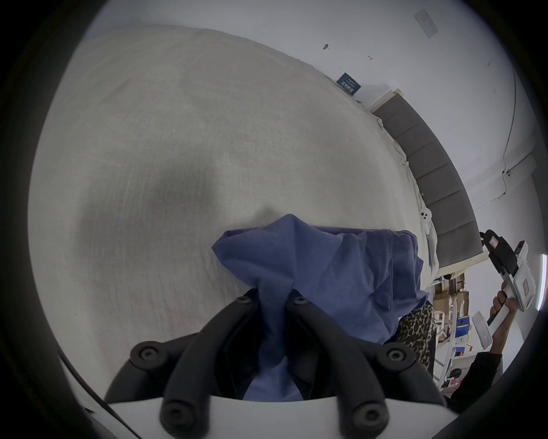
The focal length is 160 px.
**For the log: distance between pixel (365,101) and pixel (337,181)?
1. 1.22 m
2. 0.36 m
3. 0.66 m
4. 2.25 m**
1. 1.22 m

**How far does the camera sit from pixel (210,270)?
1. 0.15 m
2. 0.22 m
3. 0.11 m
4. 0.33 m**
3. 0.11 m

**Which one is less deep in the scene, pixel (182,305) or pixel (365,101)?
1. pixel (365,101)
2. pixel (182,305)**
2. pixel (182,305)

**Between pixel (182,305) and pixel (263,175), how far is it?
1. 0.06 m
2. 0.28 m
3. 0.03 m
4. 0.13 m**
4. 0.13 m

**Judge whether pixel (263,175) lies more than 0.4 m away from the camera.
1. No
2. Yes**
1. No

